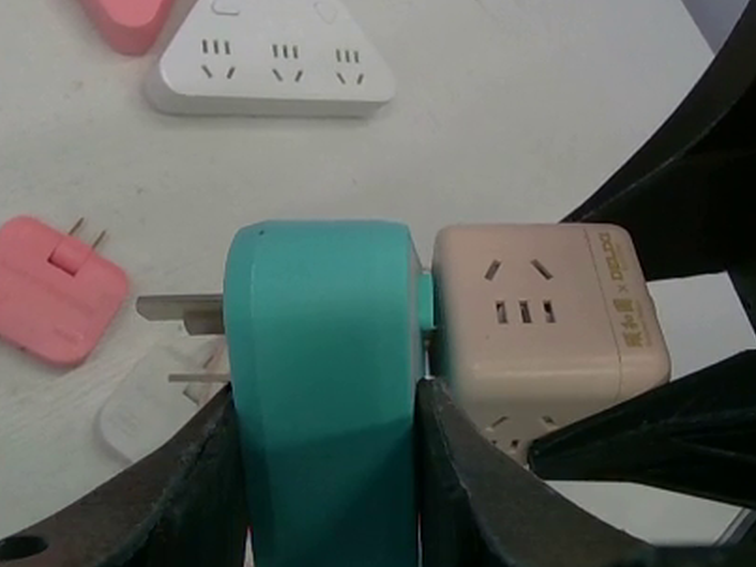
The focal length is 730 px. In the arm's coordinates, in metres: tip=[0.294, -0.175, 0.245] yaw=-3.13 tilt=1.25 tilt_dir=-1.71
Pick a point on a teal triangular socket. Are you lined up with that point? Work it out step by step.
Teal triangular socket: pixel (329, 560)
Where the gripper would land if lowered vertically: (337, 386)
Error right in the image ≈ -0.003 m
Error up in the image ≈ -0.033 m
Image right, in the arm's axes = (cos(yaw), sin(yaw)) = (cos(-3.13), sin(-3.13)) = (-1.000, -0.012)
Image up, in the arm's axes = (-sin(yaw), cos(yaw)) = (0.012, -1.000)
Move = error right × image right + error up × image up = -0.003 × (-1.000, -0.012) + (-0.033) × (0.012, -1.000) = (0.003, 0.033) m
Target = tip + move = (0.294, -0.175) + (0.003, 0.033) = (0.297, -0.142) m
Distance to move = √(0.003² + 0.033²) = 0.033 m
Lined up (within 0.02 m)? 0.033 ≥ 0.02, so no
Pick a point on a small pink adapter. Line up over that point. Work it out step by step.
Small pink adapter: pixel (44, 290)
Where the gripper would land if lowered vertically: (337, 386)
Error right in the image ≈ -0.056 m
Error up in the image ≈ 0.081 m
Image right, in the arm's axes = (cos(yaw), sin(yaw)) = (cos(-3.13), sin(-3.13)) = (-1.000, -0.012)
Image up, in the arm's axes = (-sin(yaw), cos(yaw)) = (0.012, -1.000)
Move = error right × image right + error up × image up = -0.056 × (-1.000, -0.012) + 0.081 × (0.012, -1.000) = (0.057, -0.080) m
Target = tip + move = (0.294, -0.175) + (0.057, -0.080) = (0.351, -0.255) m
Distance to move = √(0.057² + (-0.080)²) = 0.098 m
Lined up before the move (within 0.02 m)? 0.098 ≥ 0.02, so no
